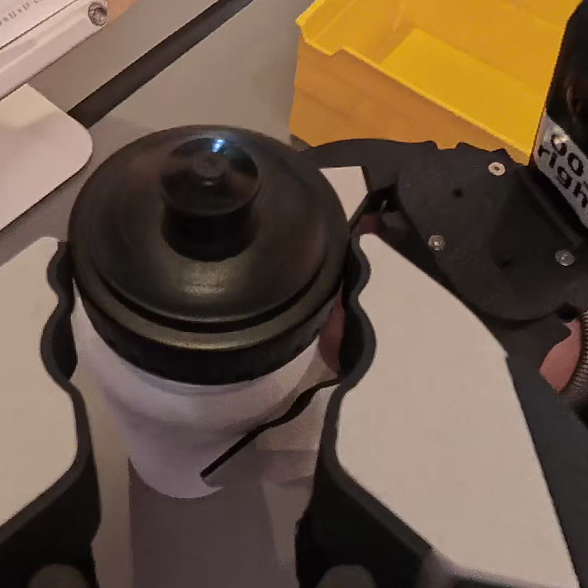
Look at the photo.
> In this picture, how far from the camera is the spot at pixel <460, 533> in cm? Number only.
6.8
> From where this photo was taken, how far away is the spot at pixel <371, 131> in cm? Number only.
38.7
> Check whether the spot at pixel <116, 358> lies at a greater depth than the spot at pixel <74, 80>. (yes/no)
No.
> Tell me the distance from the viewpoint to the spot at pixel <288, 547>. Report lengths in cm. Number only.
30.9
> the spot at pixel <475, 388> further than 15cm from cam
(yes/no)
No.
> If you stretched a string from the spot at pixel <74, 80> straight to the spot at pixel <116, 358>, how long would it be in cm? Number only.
37.3
